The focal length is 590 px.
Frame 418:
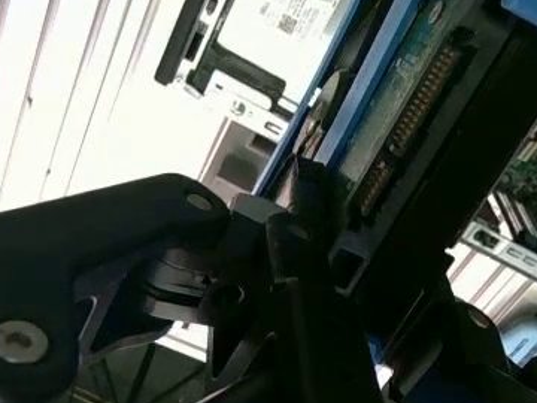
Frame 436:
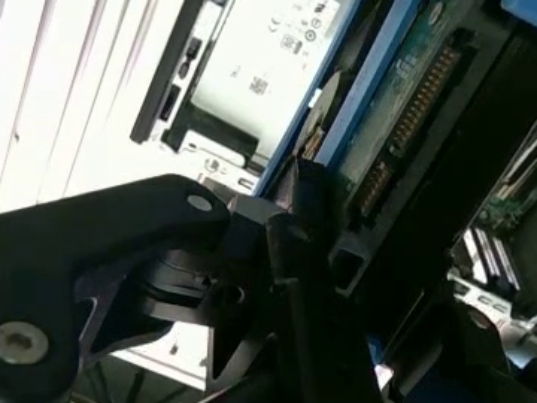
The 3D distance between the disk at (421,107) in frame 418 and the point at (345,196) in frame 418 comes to 28 millimeters.
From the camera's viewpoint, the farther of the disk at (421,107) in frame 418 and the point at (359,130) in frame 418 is the point at (359,130) in frame 418.
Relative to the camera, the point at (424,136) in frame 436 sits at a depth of 116 millimeters.
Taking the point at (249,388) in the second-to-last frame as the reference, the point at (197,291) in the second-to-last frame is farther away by 31 millimeters.
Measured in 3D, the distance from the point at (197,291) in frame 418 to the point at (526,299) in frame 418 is 633 millimeters.
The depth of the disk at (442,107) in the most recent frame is 113 millimeters.
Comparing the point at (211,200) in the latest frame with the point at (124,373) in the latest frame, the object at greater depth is the point at (124,373) in the latest frame.
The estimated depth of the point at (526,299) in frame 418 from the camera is 654 millimeters.
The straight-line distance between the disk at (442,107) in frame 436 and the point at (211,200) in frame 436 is 48 millimeters.
